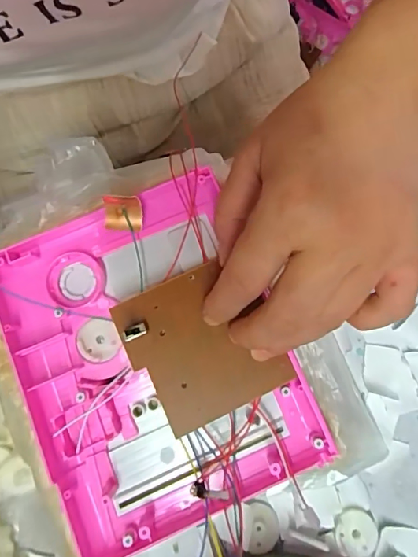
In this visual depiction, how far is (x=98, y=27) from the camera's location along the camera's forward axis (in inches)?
8.70

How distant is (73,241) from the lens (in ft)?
0.821

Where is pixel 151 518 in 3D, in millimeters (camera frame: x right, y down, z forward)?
(-28, 116, 238)

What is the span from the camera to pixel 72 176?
0.254 meters

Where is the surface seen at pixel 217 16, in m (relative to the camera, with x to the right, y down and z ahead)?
(0.006, -0.197, 0.314)

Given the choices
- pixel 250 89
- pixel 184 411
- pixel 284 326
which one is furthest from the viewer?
pixel 250 89

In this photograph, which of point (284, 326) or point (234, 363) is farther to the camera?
point (234, 363)

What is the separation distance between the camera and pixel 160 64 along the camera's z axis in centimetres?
31.0

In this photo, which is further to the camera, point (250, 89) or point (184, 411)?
point (250, 89)

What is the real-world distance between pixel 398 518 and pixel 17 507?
213mm

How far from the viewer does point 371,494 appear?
0.871 ft

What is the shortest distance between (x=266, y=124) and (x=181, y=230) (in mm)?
84

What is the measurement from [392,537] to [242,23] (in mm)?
357

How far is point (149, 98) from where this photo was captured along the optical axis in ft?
1.091

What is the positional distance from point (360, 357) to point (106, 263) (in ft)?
0.522

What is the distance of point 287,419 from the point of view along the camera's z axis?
24.3 centimetres

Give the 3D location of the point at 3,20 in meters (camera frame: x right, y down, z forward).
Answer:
(-0.097, -0.122, 0.199)

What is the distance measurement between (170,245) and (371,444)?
0.149 metres

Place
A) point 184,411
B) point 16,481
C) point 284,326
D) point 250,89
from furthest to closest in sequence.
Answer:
point 250,89, point 16,481, point 184,411, point 284,326

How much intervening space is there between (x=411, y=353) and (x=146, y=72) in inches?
10.13

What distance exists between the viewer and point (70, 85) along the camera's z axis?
0.312 metres

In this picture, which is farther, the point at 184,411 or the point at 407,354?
the point at 407,354

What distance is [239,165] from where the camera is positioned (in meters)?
0.206
